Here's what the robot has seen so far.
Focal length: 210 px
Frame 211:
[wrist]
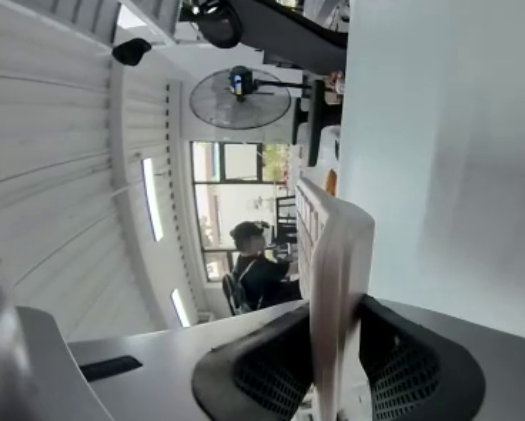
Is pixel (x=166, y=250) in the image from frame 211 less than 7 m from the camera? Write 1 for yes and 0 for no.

1

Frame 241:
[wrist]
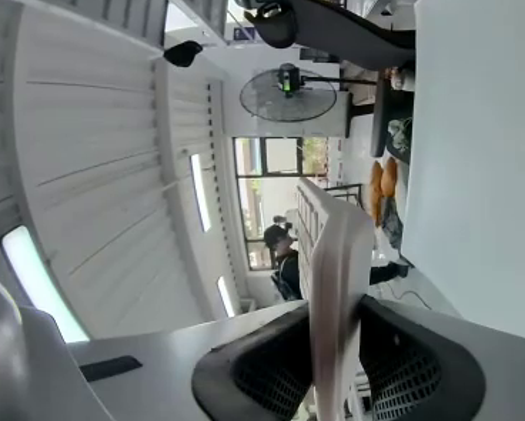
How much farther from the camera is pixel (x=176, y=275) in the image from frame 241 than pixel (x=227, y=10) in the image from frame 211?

2.81 m

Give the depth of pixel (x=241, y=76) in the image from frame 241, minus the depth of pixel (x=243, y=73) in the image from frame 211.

2.70 m

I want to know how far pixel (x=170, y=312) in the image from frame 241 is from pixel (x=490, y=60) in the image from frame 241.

3.78 m

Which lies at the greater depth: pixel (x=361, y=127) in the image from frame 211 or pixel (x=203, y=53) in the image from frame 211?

pixel (x=203, y=53) in the image from frame 211

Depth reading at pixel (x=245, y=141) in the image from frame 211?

4.25 m

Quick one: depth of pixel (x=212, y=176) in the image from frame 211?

5.02 m

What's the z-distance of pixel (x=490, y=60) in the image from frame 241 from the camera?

0.14 m

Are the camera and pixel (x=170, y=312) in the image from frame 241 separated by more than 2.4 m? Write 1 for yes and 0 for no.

1

